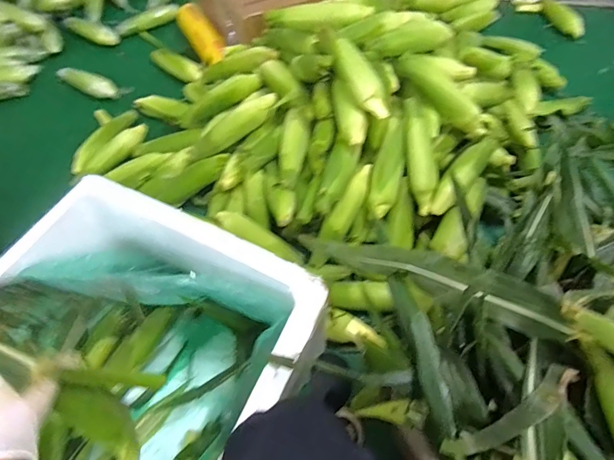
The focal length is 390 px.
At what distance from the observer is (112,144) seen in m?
1.041

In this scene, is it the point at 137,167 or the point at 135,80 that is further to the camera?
the point at 135,80

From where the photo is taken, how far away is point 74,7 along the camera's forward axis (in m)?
1.358

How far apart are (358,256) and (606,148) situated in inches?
13.21

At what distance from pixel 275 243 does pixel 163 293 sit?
302 millimetres

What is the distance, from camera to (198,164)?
0.938 meters

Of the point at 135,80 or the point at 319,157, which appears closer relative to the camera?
the point at 319,157

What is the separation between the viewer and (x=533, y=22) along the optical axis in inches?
52.21

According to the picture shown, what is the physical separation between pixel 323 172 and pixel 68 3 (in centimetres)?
119.5

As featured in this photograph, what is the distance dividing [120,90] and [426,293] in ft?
3.843

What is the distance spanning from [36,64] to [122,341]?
1058 millimetres

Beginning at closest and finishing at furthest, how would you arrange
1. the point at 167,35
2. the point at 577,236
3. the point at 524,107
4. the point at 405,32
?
the point at 577,236 < the point at 405,32 < the point at 524,107 < the point at 167,35

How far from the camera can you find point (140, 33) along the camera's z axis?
4.524ft

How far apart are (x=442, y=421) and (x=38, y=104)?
1.448 m

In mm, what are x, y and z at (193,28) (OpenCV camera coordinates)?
(-357, -636, 1237)

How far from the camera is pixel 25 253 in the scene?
57.8 cm

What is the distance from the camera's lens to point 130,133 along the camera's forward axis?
105.7 cm

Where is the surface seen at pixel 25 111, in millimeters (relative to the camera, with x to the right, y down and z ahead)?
(-887, -373, 1241)

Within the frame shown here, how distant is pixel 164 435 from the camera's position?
0.697m

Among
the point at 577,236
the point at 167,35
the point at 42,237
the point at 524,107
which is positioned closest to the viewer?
the point at 577,236

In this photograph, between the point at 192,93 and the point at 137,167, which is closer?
the point at 137,167

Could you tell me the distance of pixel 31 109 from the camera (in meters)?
1.247

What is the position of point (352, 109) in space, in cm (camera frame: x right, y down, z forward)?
(9.0, -24.0, 78.2)
